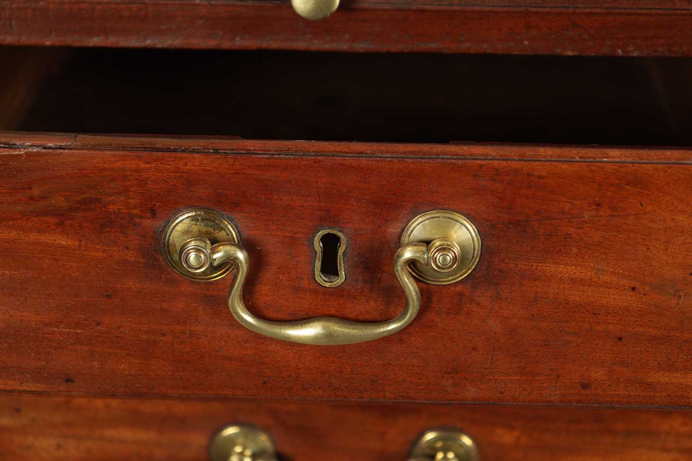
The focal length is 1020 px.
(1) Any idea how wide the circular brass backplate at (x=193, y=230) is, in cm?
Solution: Approx. 2.9 cm
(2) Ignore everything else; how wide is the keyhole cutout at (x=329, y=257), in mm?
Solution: Approx. 11 mm
